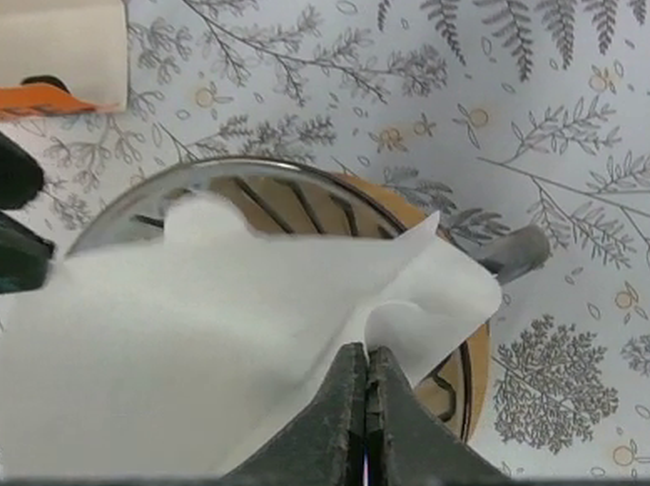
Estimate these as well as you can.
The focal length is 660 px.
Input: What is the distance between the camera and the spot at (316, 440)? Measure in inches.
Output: 3.6 inches
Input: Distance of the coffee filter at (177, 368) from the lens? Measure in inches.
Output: 6.1 inches
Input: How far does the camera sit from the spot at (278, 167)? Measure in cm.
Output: 15.6 centimeters
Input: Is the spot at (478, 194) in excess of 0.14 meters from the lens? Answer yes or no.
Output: yes
